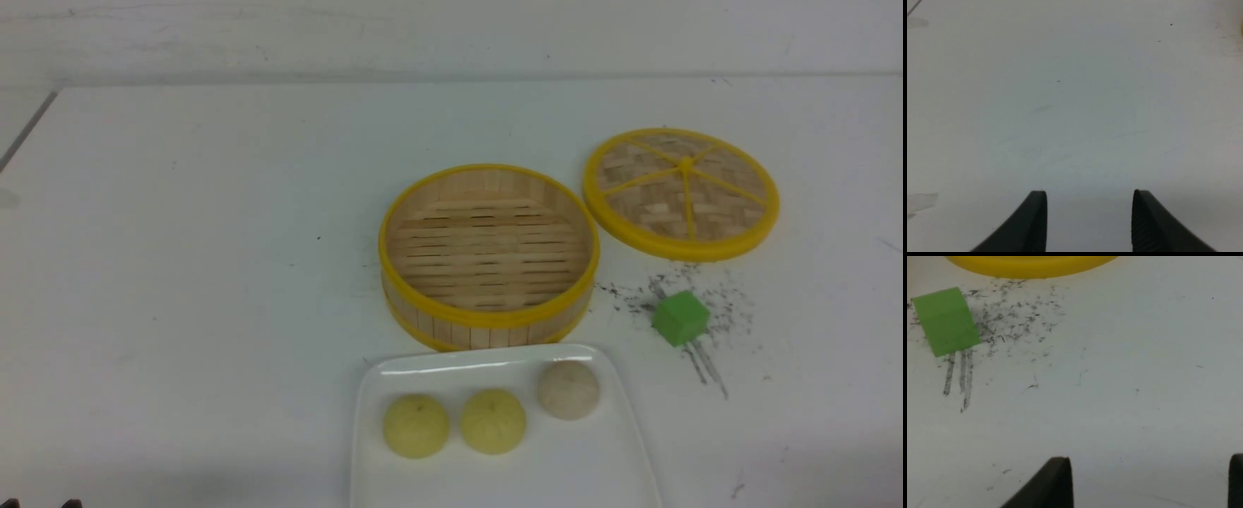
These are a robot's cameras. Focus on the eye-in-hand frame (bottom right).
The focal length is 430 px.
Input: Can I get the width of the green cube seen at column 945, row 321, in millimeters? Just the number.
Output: 36
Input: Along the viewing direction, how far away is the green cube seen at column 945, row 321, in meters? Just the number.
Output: 0.315
